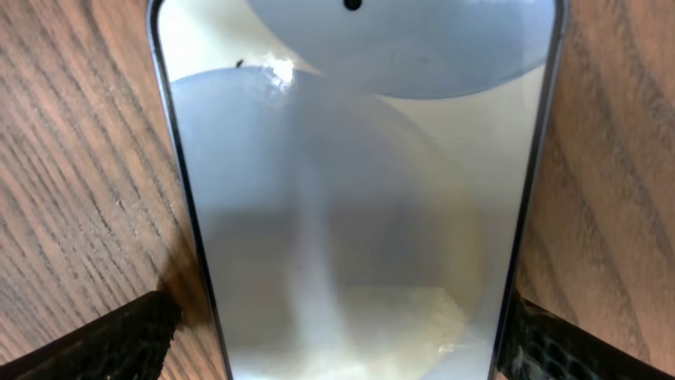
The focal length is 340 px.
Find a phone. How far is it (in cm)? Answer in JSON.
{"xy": [357, 107], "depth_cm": 7.2}
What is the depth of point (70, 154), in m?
0.08
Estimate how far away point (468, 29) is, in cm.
6.6
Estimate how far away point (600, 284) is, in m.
0.09
